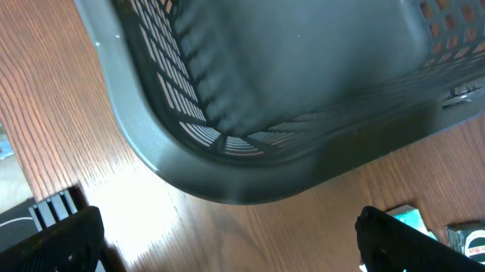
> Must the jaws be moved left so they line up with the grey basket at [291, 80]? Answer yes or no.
No
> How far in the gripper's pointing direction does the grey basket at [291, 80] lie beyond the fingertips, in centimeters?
33.0 cm
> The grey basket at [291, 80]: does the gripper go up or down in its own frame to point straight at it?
Down
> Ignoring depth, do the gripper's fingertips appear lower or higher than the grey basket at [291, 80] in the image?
Lower
